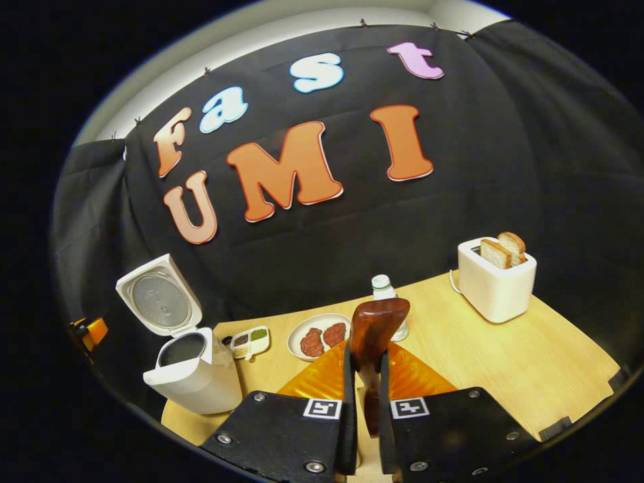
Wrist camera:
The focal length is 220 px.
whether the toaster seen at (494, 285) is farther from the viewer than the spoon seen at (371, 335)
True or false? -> True
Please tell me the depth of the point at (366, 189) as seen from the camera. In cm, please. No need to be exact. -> 68
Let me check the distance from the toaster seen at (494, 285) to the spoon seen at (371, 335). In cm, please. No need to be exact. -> 39
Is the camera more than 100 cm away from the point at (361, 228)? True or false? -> False
